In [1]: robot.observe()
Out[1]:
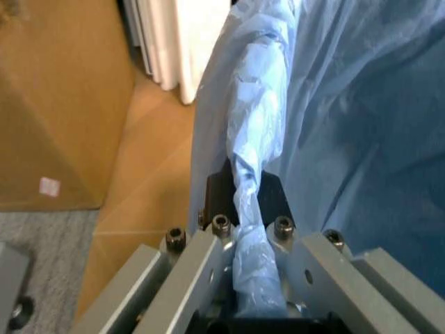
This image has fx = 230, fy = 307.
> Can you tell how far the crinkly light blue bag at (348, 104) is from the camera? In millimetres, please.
201 mm
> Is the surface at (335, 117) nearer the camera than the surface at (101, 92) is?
yes
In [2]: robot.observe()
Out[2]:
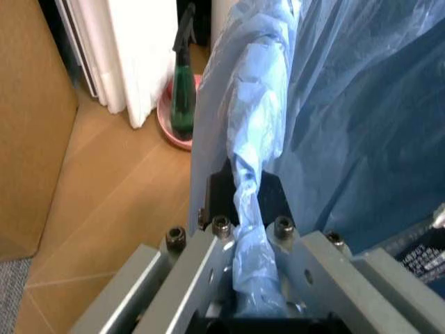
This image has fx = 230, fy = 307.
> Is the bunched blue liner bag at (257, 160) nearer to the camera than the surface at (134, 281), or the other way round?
the surface at (134, 281)
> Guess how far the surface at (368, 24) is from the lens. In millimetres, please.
161 mm
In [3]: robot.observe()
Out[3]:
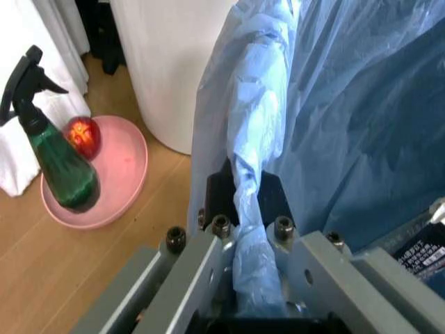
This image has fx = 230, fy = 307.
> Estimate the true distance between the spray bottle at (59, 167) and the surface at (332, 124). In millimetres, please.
416 mm
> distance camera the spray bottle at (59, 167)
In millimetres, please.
378 mm
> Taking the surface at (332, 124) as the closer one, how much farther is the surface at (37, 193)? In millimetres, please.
255 mm
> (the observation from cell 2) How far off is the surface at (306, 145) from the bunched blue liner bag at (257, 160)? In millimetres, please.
137 mm
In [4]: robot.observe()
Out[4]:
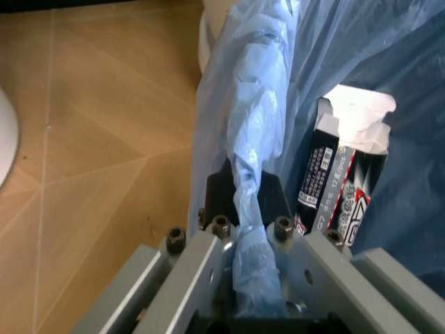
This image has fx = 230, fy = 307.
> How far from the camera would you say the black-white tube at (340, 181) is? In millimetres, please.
190 mm
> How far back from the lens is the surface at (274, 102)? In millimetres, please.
97 mm
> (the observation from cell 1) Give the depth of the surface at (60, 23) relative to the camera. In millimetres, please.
351 mm
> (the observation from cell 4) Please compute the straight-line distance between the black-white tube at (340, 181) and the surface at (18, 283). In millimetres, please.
492 mm
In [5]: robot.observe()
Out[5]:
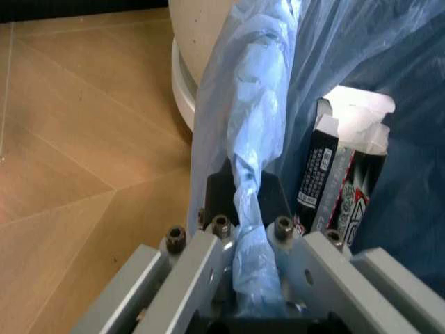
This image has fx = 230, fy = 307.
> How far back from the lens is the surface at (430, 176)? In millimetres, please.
184 mm
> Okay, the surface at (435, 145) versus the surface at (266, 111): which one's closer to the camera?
the surface at (266, 111)
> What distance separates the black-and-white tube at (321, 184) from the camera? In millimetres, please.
197 mm
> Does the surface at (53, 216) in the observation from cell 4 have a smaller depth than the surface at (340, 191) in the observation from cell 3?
no
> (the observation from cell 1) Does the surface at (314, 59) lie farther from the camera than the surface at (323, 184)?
no
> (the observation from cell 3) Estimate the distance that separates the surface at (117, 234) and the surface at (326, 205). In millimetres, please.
386 mm
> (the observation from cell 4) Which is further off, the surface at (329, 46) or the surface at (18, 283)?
the surface at (18, 283)
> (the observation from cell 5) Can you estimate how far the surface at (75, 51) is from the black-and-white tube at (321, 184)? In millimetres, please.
640 mm
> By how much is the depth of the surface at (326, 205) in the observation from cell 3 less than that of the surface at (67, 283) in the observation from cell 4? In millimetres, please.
137 mm
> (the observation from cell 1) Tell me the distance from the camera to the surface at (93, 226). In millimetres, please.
478 mm
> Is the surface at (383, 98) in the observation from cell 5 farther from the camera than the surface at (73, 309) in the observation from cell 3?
no
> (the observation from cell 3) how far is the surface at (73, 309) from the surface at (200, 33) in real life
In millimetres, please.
408 mm
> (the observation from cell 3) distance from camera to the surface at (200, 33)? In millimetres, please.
330 mm
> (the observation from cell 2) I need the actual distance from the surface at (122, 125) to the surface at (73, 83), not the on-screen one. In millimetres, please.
196 mm
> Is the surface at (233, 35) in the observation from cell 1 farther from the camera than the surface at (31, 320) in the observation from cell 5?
no
